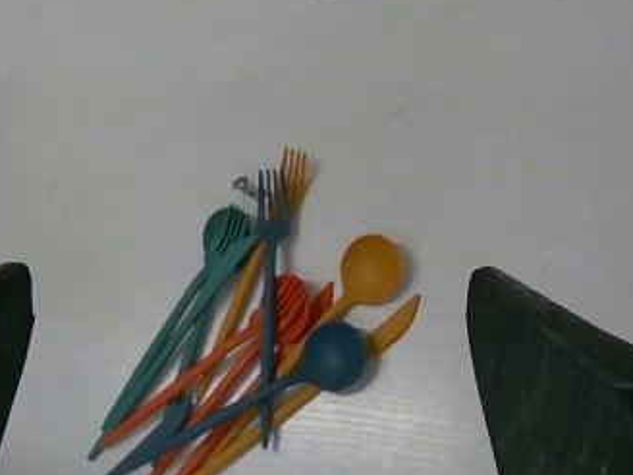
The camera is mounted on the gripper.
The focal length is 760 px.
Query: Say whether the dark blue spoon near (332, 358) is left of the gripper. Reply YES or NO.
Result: NO
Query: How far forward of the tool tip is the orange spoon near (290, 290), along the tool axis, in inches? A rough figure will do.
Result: 7 in
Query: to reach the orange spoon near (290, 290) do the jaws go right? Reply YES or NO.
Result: YES
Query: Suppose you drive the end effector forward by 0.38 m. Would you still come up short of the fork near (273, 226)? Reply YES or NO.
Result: NO
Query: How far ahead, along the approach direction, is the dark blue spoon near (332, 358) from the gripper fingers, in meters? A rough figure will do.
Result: 0.13 m
